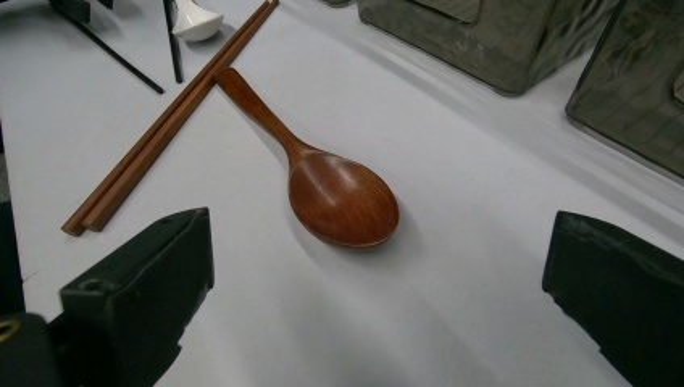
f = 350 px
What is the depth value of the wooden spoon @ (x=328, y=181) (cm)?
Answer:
Somewhere near 15.7 cm.
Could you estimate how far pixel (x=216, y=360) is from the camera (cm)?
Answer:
13.2 cm or so.
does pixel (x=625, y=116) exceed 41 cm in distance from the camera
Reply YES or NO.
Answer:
NO
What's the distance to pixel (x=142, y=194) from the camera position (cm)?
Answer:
Estimated at 19.0 cm.
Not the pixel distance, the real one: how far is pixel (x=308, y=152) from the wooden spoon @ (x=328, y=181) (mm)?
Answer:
Looks like 30 mm.
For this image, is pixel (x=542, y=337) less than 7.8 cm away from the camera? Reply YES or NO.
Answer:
NO
